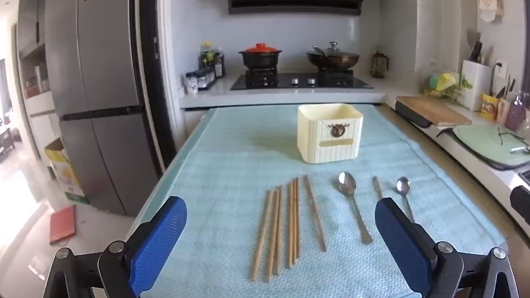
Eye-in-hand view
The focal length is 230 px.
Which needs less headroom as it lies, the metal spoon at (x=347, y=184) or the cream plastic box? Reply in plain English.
The one that's less tall is the metal spoon.
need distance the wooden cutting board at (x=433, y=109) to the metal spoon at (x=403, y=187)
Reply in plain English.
The distance from the wooden cutting board at (x=433, y=109) to the metal spoon at (x=403, y=187) is 0.500 m.
